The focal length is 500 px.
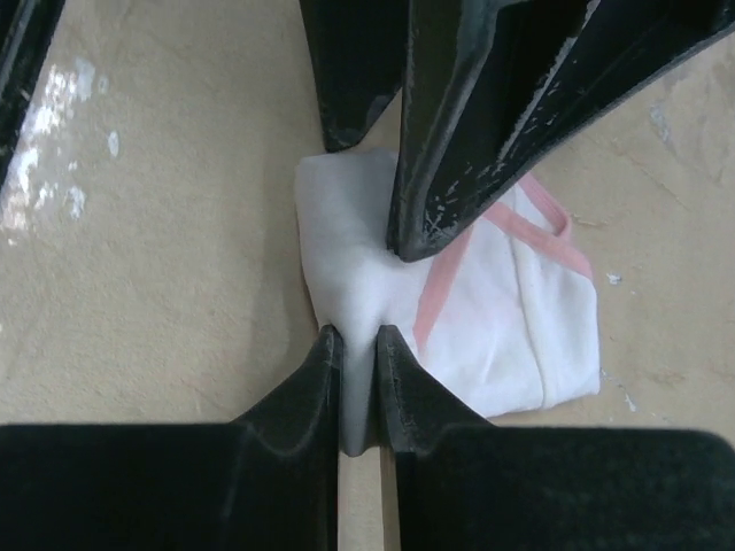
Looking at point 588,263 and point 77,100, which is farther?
point 588,263

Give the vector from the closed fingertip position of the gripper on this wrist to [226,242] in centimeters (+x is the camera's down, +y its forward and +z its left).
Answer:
(-2.8, 1.0, 4.3)

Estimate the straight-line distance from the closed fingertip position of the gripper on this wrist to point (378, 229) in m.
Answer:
0.032

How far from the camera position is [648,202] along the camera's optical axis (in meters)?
0.233

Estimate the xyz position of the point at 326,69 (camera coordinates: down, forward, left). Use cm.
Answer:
(-6.3, 15.3, 1.2)

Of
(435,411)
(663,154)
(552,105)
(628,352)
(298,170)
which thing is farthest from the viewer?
(663,154)

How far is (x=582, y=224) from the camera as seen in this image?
21.6 cm

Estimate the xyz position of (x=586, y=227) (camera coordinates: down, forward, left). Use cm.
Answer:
(-2.1, 21.7, -9.5)

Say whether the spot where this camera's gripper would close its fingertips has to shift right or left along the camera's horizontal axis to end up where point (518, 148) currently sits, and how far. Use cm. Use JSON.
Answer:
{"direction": "right", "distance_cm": 3.7}

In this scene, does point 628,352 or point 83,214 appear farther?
point 628,352

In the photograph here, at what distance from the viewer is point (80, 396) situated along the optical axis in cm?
13.9

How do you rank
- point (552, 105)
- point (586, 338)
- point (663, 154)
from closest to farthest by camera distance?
point (552, 105) < point (586, 338) < point (663, 154)

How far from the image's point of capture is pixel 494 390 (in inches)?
6.92

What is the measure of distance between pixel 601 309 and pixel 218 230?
0.160 meters

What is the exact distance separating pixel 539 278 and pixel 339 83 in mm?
105

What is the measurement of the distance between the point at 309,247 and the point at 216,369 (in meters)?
0.047

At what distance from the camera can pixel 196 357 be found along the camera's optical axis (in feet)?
0.498

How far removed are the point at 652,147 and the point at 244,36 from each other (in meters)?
0.193

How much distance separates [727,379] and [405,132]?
0.227 meters

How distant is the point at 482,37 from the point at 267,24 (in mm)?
122

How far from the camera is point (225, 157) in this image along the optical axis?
0.534 feet

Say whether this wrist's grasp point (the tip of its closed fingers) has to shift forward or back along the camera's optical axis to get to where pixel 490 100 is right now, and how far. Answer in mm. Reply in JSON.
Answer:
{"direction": "back", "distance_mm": 46}

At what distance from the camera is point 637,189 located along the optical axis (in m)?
0.232

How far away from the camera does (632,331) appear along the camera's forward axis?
21.9 centimetres

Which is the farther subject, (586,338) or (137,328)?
(586,338)

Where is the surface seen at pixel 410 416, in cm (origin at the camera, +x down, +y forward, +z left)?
(2.3, 8.0, -0.7)

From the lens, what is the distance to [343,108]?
6.43 inches
